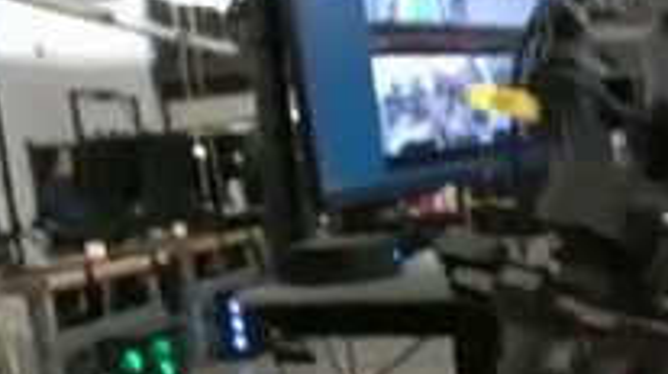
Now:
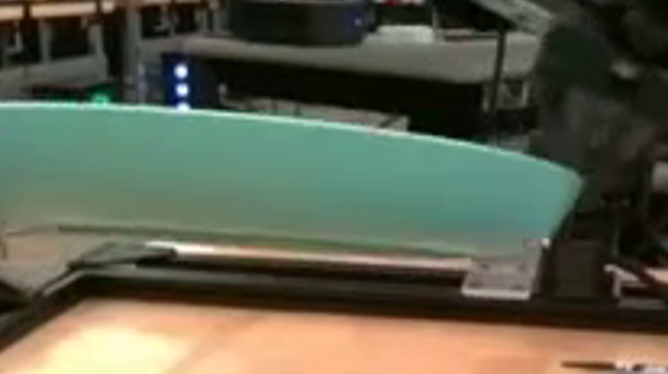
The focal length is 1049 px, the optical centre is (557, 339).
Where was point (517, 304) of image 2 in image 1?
out of view
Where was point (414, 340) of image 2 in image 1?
out of view
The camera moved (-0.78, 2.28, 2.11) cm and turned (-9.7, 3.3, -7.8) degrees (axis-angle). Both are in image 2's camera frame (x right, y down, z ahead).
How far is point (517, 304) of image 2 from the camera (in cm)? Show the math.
In image 1: out of view, so can't triangulate
Estimated depth ≈ 79.2 cm
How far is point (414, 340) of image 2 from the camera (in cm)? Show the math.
In image 1: out of view, so can't triangulate
Estimated depth ≈ 75.3 cm
